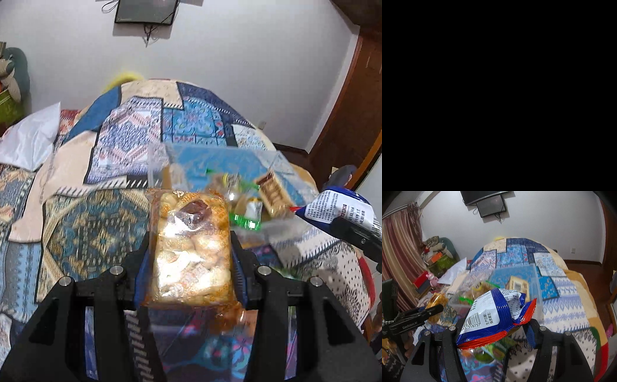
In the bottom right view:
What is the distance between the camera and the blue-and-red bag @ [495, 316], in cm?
7.7 cm

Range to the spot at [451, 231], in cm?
130.0 cm

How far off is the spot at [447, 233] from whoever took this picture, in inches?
51.7 in

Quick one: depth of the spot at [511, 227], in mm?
1118 mm

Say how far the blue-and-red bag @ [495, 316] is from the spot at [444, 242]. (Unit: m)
1.849 m

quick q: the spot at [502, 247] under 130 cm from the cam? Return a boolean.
true

